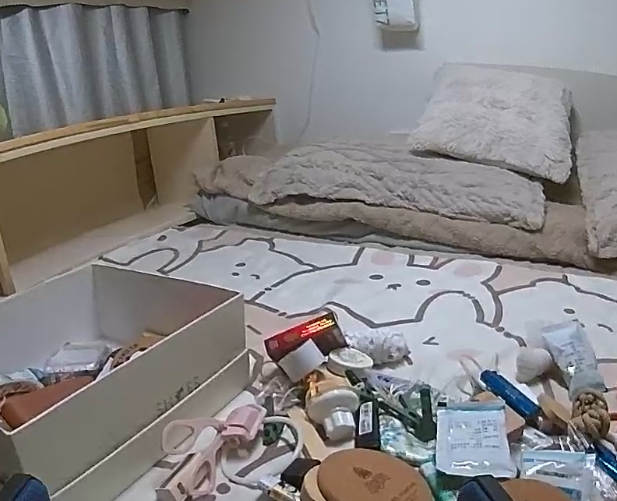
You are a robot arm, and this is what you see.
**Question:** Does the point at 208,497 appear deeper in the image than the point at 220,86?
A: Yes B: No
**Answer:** B

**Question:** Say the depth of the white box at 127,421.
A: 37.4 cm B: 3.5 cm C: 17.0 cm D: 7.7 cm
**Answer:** A

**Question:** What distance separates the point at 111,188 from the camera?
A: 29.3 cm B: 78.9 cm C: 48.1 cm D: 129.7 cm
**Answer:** D

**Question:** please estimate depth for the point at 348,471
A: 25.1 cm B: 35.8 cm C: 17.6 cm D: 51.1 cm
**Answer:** B

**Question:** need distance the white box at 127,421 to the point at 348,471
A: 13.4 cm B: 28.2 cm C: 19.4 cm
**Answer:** C

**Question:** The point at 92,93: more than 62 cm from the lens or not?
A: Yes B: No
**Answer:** A

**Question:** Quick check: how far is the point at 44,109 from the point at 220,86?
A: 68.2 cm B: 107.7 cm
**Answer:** A

